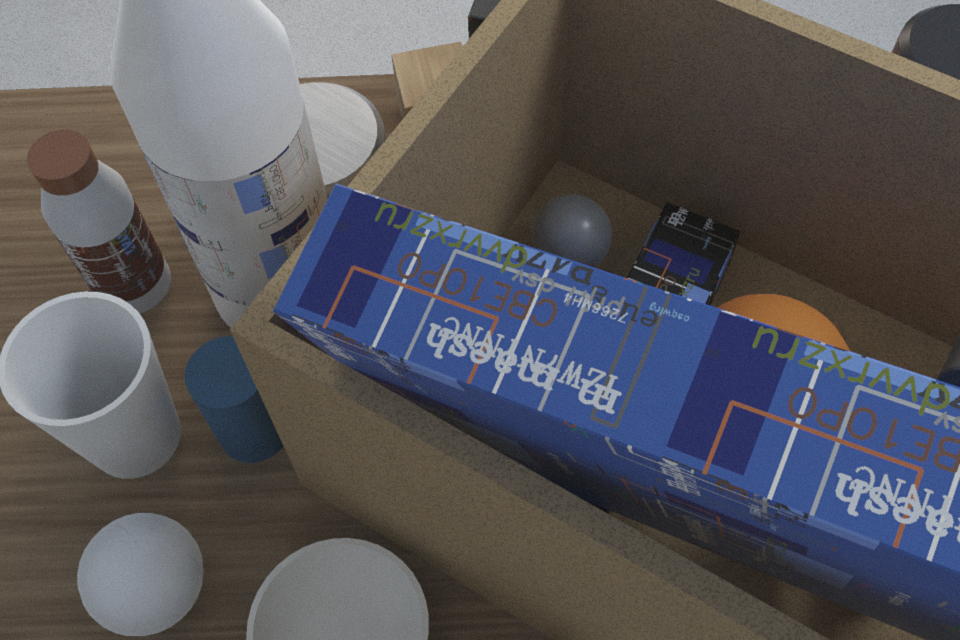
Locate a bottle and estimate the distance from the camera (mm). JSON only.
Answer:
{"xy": [97, 221], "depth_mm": 534}

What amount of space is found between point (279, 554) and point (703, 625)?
0.244 m

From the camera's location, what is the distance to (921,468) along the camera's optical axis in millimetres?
284

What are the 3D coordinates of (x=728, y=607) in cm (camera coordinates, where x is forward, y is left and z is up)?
(35.4, -8.2, -9.5)

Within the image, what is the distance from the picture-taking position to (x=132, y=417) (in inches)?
19.60

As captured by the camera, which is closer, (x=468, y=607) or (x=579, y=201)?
(x=468, y=607)

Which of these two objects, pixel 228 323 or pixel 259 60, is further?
pixel 228 323

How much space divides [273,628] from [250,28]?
0.275 meters

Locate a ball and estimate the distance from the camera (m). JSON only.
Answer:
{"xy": [140, 574], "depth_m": 0.481}

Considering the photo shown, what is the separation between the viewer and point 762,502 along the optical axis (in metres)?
0.295

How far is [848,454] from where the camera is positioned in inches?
11.39

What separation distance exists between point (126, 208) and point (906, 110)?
378mm

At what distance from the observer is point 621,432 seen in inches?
12.05

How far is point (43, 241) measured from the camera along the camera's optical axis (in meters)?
0.634

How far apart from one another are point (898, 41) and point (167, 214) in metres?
0.418

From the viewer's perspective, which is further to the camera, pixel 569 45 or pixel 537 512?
pixel 569 45

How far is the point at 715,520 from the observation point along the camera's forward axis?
37.3 centimetres

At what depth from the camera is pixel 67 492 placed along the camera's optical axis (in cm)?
55.8

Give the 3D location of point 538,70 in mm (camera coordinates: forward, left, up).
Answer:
(546, -30, 127)
